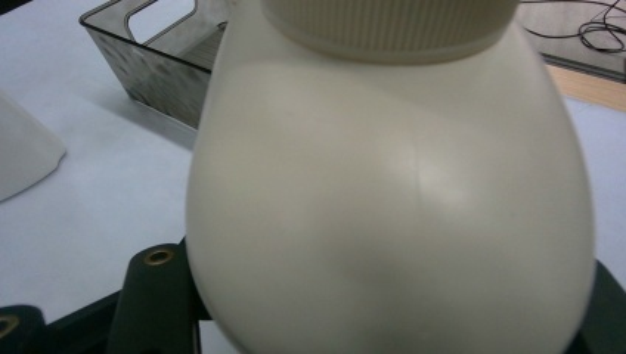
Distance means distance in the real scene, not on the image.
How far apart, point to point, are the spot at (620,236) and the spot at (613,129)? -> about 11.6 centimetres
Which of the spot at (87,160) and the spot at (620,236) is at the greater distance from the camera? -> the spot at (87,160)
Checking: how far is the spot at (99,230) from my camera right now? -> about 22.5 centimetres
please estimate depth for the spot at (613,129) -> about 28.3 centimetres
